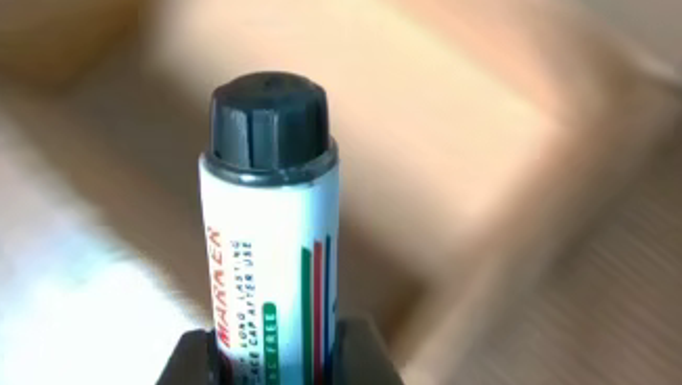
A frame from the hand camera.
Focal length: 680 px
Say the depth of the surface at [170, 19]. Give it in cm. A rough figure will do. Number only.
30
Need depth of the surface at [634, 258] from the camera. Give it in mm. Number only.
288
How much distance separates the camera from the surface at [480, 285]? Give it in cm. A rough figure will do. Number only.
29
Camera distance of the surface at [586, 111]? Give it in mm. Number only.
288
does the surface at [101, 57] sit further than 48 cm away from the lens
no
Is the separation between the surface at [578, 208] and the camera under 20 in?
yes
